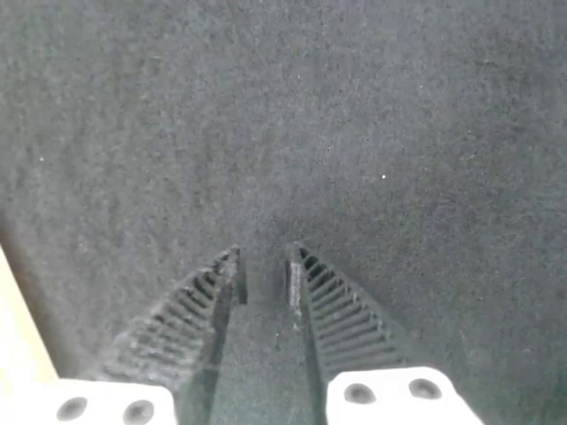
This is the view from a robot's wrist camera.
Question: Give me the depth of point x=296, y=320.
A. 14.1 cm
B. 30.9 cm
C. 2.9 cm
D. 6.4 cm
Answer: A.

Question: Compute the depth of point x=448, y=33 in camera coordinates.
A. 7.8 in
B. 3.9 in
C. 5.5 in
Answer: C.

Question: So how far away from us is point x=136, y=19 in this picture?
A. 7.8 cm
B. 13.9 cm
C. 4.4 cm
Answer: B.

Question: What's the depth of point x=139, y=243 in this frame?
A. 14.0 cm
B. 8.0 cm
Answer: A.

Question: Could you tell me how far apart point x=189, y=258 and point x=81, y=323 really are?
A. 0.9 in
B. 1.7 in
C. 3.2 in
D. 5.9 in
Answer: B.

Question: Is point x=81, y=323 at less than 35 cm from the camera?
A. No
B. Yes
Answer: B.

